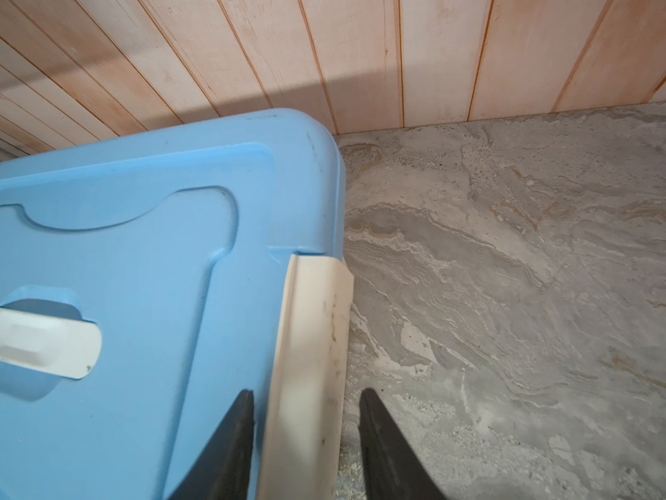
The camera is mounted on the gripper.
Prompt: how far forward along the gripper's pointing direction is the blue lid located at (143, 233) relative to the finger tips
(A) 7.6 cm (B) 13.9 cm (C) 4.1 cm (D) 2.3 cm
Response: (A) 7.6 cm

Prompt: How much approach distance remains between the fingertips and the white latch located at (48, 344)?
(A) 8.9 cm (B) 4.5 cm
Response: (B) 4.5 cm

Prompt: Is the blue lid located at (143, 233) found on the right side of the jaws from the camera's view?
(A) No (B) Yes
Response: (A) No

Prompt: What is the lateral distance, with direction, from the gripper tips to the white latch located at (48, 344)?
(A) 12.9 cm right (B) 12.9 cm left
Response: (B) 12.9 cm left

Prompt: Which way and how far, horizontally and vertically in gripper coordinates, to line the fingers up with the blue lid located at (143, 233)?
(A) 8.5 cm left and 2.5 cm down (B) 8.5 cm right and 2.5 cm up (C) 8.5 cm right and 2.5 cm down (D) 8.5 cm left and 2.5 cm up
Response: (D) 8.5 cm left and 2.5 cm up

